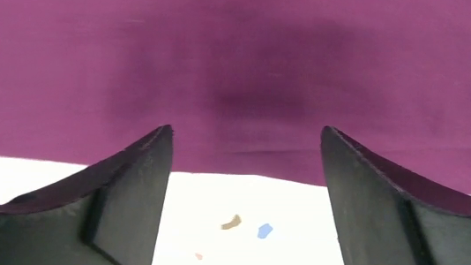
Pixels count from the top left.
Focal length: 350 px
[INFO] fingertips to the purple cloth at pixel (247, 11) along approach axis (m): 0.054
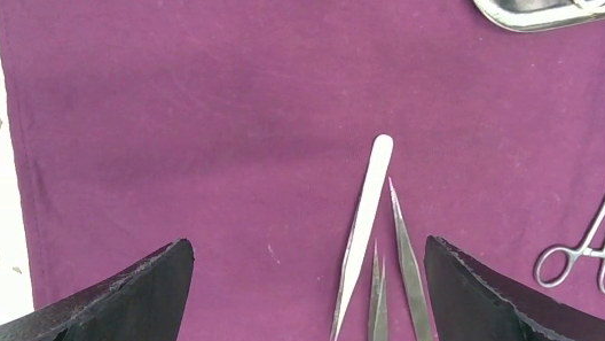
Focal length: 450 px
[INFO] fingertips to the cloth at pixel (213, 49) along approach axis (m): 0.109
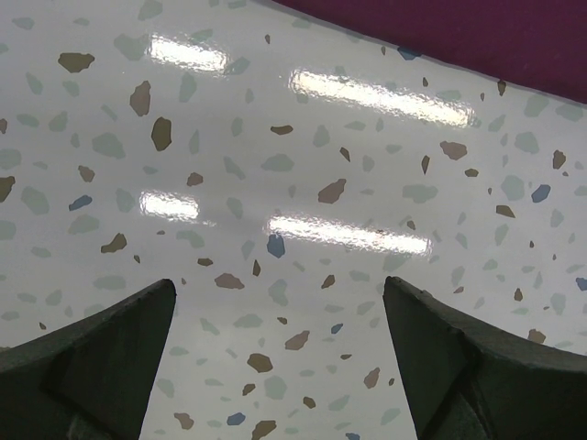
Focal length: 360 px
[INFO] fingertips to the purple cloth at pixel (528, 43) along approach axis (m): 0.152
